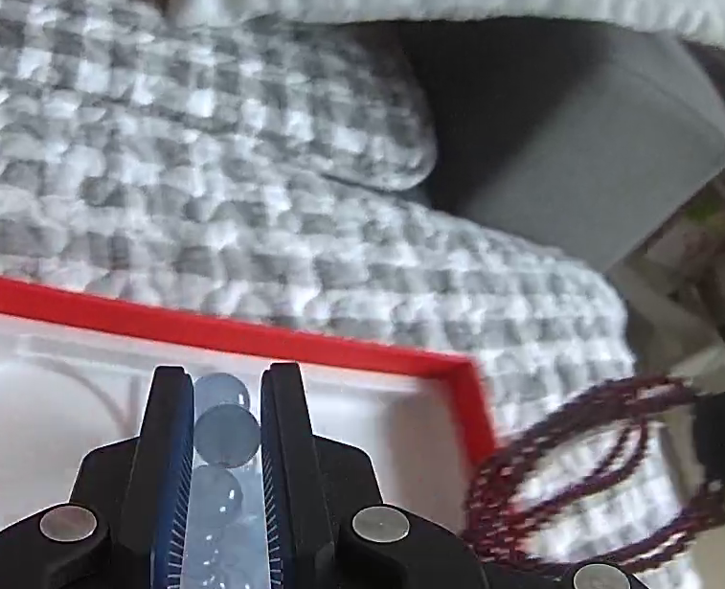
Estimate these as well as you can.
Is the separation between the red box at column 5, row 306 and the camera under 30 centimetres? Answer yes or no. Yes
Can you measure the red box at column 5, row 306 to point column 99, row 176? 12.1 centimetres
How far is it from point column 107, row 77 over to point column 370, row 324? 18.3 centimetres
How far into the scene is point column 107, row 77, counting from the camera? 33.4 centimetres
Point column 167, row 26 and point column 99, row 176: which is further from the camera? Point column 167, row 26
What depth does the camera see point column 490, row 7 at? 39.7 centimetres
Is point column 429, row 552 more than 11 centimetres from where the picture was taken? Answer yes or no. No
Compare point column 370, row 324 with point column 438, row 221: which one is closer to the camera? Point column 370, row 324
